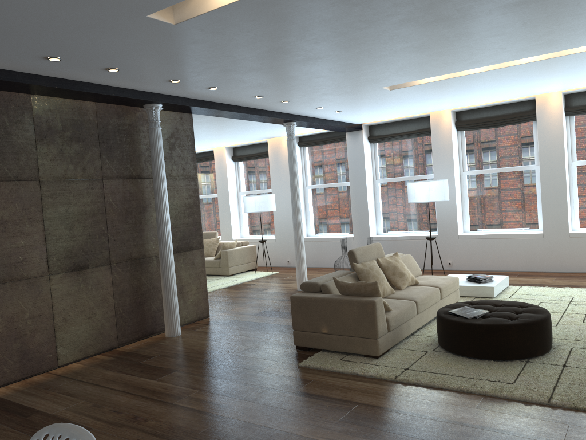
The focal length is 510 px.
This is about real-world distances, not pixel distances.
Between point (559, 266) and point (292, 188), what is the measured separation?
4.73 m

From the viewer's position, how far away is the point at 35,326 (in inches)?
206

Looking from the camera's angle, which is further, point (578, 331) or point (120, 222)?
point (120, 222)

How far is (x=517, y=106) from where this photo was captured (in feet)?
29.6

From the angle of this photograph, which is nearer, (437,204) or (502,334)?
(502,334)

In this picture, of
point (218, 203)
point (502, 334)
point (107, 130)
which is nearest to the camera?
point (502, 334)

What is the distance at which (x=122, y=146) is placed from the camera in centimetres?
618

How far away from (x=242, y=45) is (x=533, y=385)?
3.70m

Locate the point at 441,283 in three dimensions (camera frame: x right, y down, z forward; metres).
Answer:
(1.89, 0.81, 6.46)

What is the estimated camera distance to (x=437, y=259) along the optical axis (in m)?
9.80

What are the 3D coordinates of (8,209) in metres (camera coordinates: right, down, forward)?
(-2.84, -0.11, 5.06)

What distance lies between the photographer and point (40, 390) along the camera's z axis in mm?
4776

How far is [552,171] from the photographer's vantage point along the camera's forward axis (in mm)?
8538

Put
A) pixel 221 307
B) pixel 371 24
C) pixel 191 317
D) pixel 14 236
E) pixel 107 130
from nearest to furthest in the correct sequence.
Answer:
pixel 371 24 < pixel 14 236 < pixel 107 130 < pixel 191 317 < pixel 221 307

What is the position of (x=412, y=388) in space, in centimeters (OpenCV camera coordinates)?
(97, 137, 414)

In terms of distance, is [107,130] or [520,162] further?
[520,162]

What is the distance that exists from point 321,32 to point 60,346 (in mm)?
4184

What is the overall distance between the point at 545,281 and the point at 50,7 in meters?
7.64

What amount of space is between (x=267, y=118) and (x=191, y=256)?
2.52m

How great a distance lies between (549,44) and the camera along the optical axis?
527 centimetres

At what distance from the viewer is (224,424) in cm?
373

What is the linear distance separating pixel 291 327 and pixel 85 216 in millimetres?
2776

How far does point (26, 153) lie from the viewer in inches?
206
